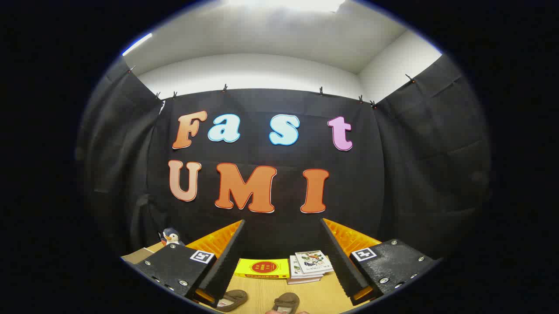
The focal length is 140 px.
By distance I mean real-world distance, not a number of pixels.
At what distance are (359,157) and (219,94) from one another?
1.27 m

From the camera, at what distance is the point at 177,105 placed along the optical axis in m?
0.99

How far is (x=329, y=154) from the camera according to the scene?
906 millimetres

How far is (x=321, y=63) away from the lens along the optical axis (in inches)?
62.82

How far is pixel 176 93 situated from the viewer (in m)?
1.06

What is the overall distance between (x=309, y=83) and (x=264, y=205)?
4.886ft

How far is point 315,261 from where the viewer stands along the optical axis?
0.54m

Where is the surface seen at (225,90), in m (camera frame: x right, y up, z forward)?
(-0.519, 0.732, 1.032)

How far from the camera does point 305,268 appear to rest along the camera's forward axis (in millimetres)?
474

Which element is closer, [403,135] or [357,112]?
[403,135]

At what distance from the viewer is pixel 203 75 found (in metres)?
1.26

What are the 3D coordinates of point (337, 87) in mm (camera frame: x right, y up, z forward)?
(633, 1026, 1413)

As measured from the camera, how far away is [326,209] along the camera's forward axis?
0.81 meters

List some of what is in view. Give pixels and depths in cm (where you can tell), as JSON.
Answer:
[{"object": "light wood-grain table", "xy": [266, 296]}, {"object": "yellow book", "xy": [262, 268], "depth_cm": 51.8}]

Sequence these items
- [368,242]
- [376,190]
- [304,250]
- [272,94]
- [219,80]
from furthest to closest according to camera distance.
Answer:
[219,80]
[272,94]
[376,190]
[304,250]
[368,242]

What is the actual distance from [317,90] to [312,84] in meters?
0.12

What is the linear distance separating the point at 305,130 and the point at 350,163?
39.9 cm

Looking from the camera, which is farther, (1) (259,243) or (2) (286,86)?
(2) (286,86)
